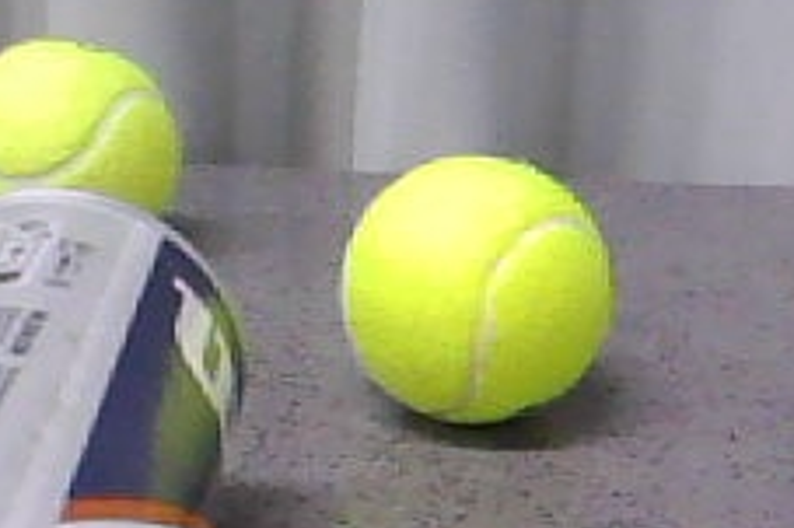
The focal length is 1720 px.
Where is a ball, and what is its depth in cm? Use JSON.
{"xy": [477, 274], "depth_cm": 40.1}
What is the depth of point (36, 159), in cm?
50.1
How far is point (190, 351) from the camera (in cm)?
29.0
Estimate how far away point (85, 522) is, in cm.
22.6
